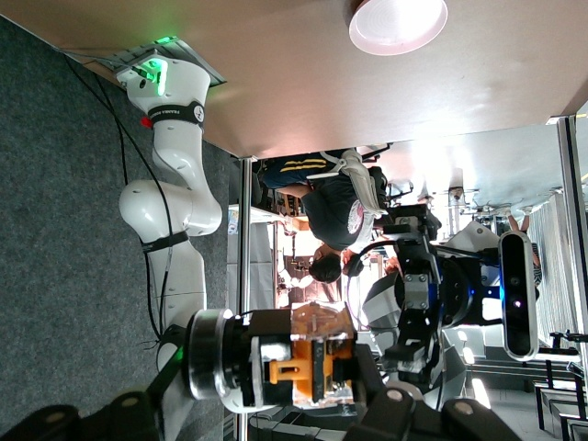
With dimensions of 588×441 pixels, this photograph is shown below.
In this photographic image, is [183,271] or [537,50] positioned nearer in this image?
[183,271]

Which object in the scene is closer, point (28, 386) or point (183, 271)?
point (183, 271)

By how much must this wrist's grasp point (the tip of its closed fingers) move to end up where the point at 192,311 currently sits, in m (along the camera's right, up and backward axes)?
(-0.189, -0.105, -0.513)

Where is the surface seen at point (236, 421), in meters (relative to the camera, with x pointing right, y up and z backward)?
(-0.226, -0.734, -1.318)

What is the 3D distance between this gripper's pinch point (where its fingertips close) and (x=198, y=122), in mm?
778

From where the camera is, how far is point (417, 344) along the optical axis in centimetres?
31.0

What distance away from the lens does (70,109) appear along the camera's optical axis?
2.850ft

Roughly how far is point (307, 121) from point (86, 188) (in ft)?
2.26

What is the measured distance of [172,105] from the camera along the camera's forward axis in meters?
0.81

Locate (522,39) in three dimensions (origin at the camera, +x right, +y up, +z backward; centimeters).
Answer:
(49.6, 40.9, -77.8)

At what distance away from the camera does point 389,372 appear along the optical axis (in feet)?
0.99

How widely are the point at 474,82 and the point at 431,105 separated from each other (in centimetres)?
14.8

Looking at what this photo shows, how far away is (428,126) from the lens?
4.084ft

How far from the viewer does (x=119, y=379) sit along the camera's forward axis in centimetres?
98.5

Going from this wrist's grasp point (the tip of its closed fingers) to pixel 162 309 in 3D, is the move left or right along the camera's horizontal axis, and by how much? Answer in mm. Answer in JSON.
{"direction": "left", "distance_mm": 244}

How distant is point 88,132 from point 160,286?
51.6 centimetres

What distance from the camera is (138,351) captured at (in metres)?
1.05

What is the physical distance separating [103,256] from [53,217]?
0.17m

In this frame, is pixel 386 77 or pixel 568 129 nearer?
pixel 386 77

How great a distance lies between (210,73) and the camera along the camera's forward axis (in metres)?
0.89

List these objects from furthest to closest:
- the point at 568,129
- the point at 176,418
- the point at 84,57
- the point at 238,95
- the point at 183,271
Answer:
the point at 568,129 → the point at 238,95 → the point at 84,57 → the point at 183,271 → the point at 176,418

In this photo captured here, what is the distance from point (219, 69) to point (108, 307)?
0.69 metres

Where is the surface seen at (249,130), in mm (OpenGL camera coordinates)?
(-170, 332, -1264)

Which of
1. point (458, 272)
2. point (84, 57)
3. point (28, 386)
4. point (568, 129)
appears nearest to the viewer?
point (458, 272)

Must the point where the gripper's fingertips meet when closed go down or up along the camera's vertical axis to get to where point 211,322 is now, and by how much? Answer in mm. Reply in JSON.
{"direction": "up", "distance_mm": 22}

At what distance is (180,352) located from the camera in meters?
0.15

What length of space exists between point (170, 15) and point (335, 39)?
341mm
